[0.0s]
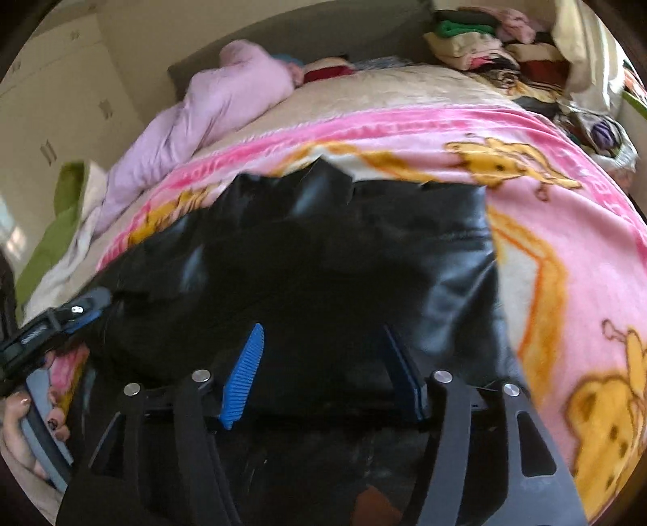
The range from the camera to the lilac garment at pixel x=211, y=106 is 65.3 cm.
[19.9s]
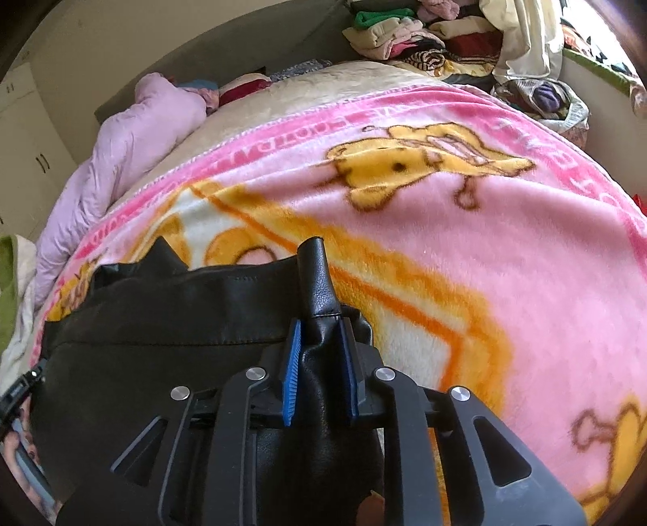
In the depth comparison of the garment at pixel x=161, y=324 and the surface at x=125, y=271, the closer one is the garment at pixel x=161, y=324.
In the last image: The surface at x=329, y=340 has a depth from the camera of 11.5 cm.
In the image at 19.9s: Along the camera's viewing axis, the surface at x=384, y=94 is 41.2 cm out.
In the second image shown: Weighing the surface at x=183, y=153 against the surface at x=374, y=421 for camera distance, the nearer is the surface at x=374, y=421.
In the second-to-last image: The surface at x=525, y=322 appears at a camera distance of 14.0 cm.
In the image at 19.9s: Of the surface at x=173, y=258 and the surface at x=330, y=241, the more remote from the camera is the surface at x=173, y=258.
